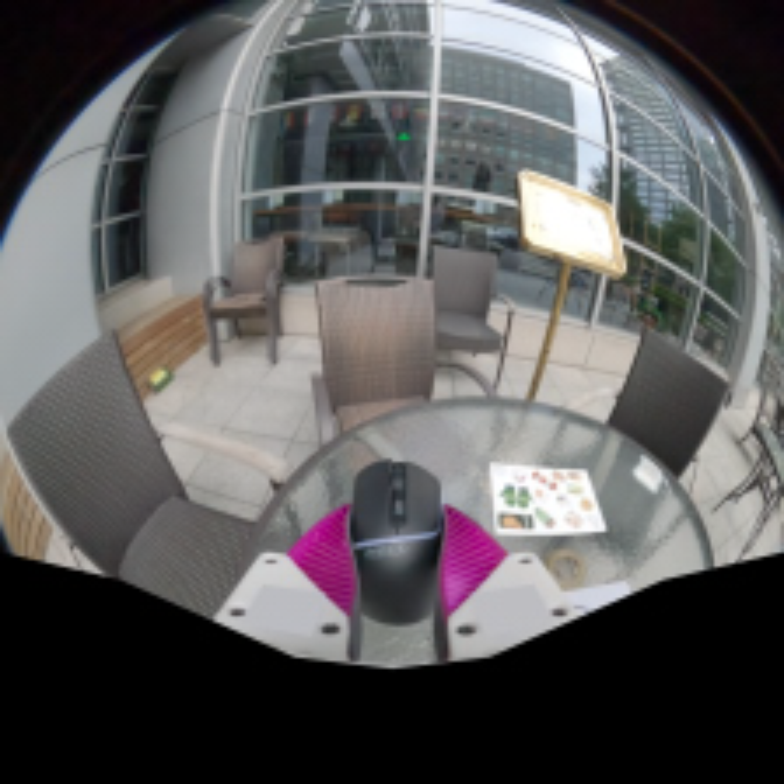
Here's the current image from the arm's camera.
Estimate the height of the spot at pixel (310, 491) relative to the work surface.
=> 0.0cm
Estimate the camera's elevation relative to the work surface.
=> 39.5cm
